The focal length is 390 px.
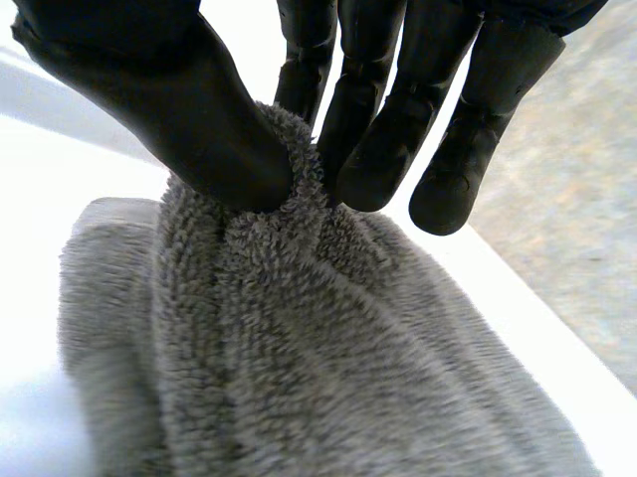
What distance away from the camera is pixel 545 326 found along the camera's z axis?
539 mm

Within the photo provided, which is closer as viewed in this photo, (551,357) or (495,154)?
(551,357)

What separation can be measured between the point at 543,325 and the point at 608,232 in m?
0.18

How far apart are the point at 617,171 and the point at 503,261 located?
0.705ft

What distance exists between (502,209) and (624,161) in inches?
7.56

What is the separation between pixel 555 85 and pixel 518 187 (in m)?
0.19

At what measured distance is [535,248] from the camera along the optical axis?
0.65 metres

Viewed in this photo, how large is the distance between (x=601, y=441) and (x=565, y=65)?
0.62 meters

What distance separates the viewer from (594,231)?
1.935 ft

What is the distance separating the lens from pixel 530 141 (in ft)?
2.32

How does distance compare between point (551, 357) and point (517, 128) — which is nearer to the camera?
point (551, 357)

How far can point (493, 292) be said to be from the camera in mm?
539

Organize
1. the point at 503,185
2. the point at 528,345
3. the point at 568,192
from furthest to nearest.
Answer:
the point at 503,185
the point at 568,192
the point at 528,345

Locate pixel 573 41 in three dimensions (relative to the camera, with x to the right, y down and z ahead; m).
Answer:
(0.460, -0.345, 0.690)

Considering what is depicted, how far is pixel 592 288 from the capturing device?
0.57m

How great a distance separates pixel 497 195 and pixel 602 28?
0.32 metres

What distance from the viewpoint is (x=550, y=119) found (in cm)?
68.6

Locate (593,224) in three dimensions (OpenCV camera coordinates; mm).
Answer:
(426, -17, 593)

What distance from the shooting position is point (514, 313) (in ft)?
1.69

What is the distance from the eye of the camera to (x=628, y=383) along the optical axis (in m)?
0.52

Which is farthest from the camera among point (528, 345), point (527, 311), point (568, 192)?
point (568, 192)

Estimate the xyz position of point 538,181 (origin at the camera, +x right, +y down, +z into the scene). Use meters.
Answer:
(0.389, -0.094, 0.676)
